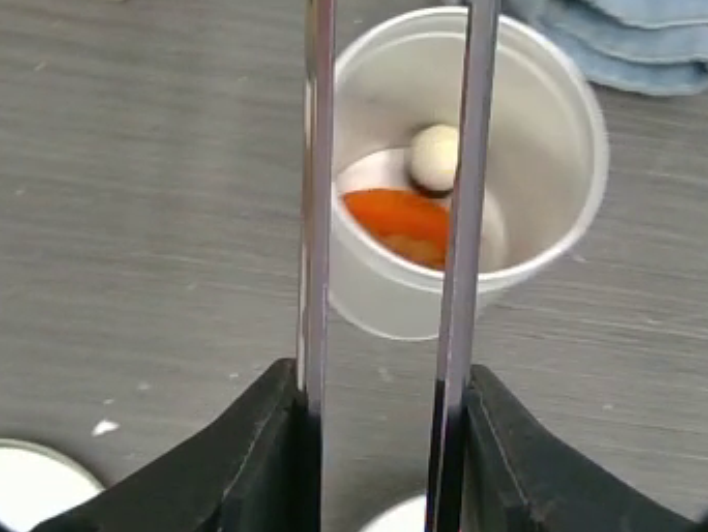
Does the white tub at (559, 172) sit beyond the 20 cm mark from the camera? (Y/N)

Y

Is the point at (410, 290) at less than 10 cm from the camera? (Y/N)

N

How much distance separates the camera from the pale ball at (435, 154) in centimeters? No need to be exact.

40

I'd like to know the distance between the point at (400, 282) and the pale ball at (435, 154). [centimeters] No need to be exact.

13

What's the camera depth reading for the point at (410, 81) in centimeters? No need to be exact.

36

